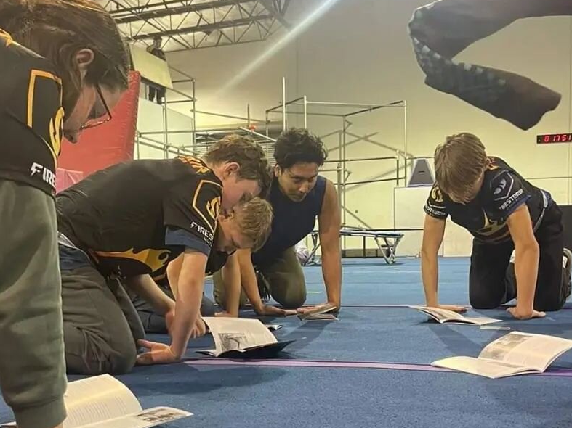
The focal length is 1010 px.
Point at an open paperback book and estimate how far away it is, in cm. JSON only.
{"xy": [106, 413], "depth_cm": 145.5}
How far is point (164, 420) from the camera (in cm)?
141.9
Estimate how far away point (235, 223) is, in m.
1.985
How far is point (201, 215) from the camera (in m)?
1.824
